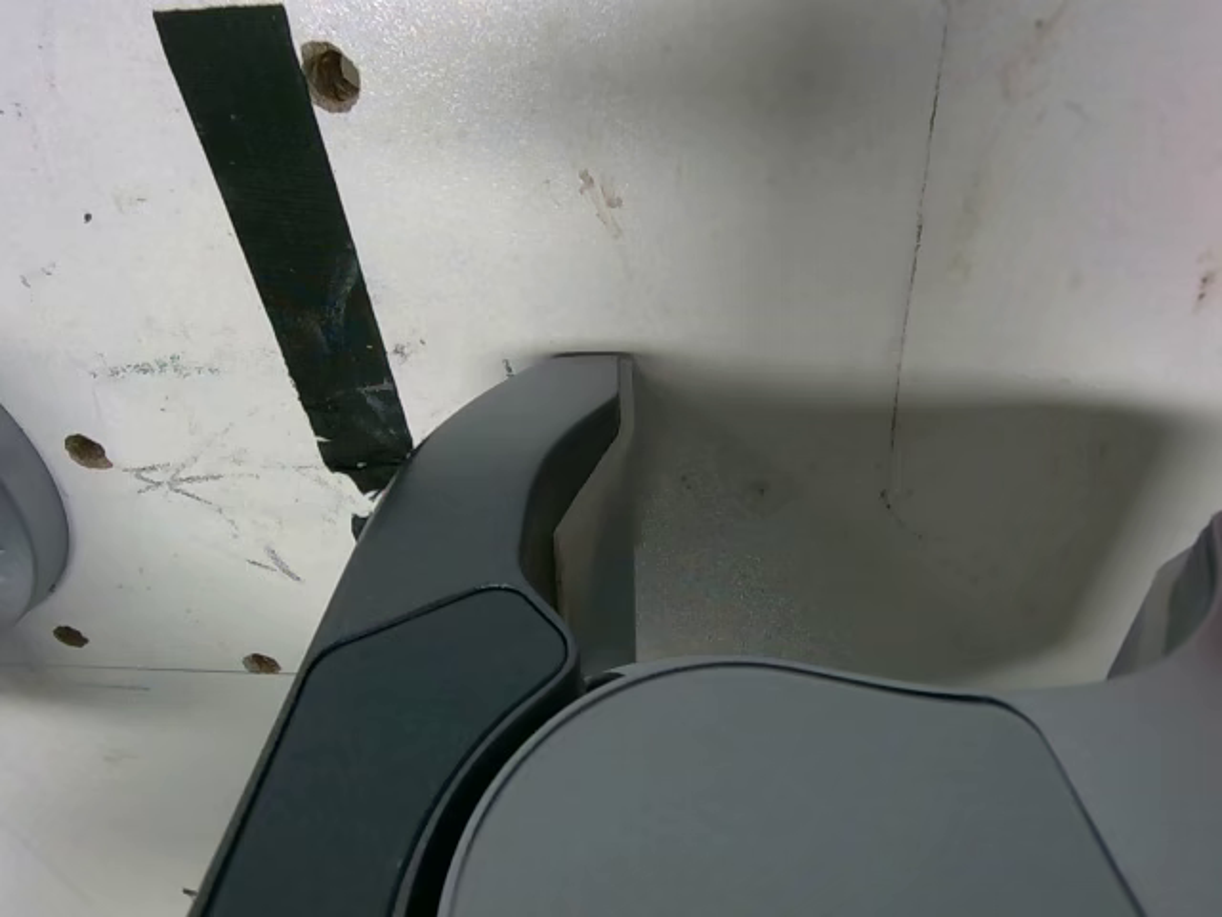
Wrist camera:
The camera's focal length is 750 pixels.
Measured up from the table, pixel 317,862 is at 0.085m.
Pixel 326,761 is 0.077m above the table.
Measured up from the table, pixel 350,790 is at 0.080m.
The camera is 0.110m above the table.
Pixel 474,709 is 0.072m above the table.
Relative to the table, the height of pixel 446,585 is 0.058m.
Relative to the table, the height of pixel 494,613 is 0.061m.
